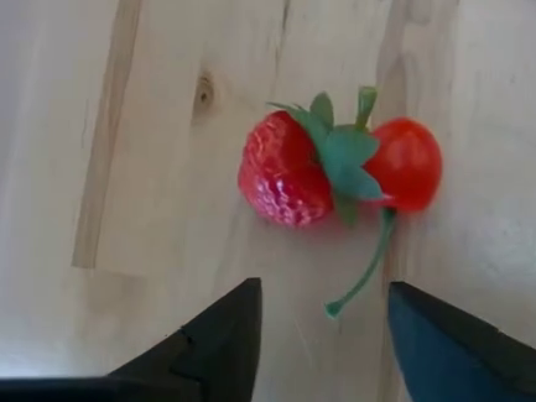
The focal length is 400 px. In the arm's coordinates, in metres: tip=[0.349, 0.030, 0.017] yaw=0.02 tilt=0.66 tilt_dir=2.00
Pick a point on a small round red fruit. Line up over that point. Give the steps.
Small round red fruit: at (402, 163)
Spot straight below the gripper: (333, 298)
Offset right in the picture ≈ 0.023 m
Offset up in the picture ≈ 0.031 m
Picture right, in the arm's axes = (cos(yaw), sin(yaw)) = (cos(0.02), sin(0.02)) = (1.000, 0.020)
Picture up, in the arm's axes = (-sin(yaw), cos(yaw)) = (-0.020, 1.000)
Move = offset right × picture right + offset up × picture up = 0.023 × (1.000, 0.020) + 0.031 × (-0.020, 1.000) = (0.022, 0.031) m
New position = tip + move = (0.349, 0.030) + (0.022, 0.031) = (0.371, 0.061) m
Length of the move = √(0.022² + 0.031²) = 0.038 m
Lined up to begin with (within 0.02 m)? 0.038 ≥ 0.02, so no
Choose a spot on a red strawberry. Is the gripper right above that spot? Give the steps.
Red strawberry: at (284, 186)
Spot straight below the gripper: (333, 298)
Offset right in the picture ≈ -0.006 m
Offset up in the picture ≈ 0.027 m
Picture right, in the arm's axes = (cos(yaw), sin(yaw)) = (cos(0.02), sin(0.02)) = (1.000, 0.020)
Picture up, in the arm's axes = (-sin(yaw), cos(yaw)) = (-0.020, 1.000)
Move = offset right × picture right + offset up × picture up = -0.006 × (1.000, 0.020) + 0.027 × (-0.020, 1.000) = (-0.007, 0.027) m
New position = tip + move = (0.349, 0.030) + (-0.007, 0.027) = (0.342, 0.057) m
Length of the move = √((-0.007)² + 0.027²) = 0.028 m
Lined up (within 0.02 m)? 0.028 ≥ 0.02, so no
